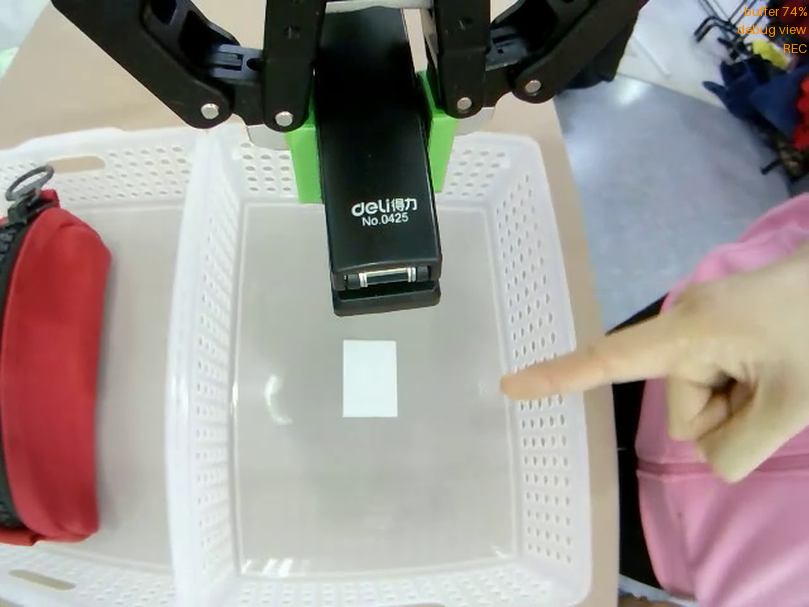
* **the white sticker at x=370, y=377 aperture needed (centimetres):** 3.5
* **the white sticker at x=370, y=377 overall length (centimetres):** 5.0
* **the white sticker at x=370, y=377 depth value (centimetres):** 29.7
